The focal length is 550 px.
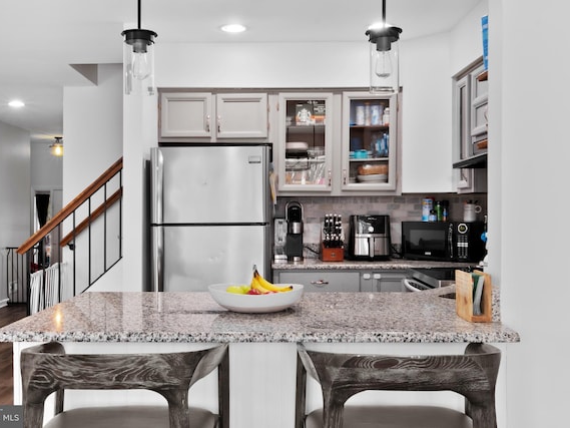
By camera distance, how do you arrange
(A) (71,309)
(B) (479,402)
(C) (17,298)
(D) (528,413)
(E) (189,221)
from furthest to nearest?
(C) (17,298) → (E) (189,221) → (A) (71,309) → (D) (528,413) → (B) (479,402)

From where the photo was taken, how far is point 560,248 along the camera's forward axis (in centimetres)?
144

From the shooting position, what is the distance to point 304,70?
3.94m

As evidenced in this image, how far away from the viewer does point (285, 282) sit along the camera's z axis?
3.80m

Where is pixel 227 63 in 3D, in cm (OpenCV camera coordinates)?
(-41, -107, 391)

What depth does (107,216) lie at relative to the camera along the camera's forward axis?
15.6ft

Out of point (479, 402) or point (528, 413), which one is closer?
point (479, 402)

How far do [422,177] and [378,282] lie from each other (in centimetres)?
81

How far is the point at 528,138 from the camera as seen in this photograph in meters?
1.63

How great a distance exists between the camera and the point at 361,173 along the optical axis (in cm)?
405

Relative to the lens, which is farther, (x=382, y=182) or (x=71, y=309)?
(x=382, y=182)

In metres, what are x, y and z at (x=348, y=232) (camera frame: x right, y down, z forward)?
(0.50, 0.14, 4.41)

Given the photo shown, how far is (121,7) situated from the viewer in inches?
126

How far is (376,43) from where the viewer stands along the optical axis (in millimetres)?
1920

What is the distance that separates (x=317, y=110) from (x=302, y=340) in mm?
2689

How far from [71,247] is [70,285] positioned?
0.35 m

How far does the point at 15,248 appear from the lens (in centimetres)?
740

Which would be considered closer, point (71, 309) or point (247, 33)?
point (71, 309)

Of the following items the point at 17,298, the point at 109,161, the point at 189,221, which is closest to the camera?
the point at 189,221

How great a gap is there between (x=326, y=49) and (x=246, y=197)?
4.08 feet

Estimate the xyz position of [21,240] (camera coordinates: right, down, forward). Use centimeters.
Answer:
(-371, 37, 769)

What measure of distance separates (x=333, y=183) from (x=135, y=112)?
57.9 inches

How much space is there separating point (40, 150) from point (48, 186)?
0.61 metres
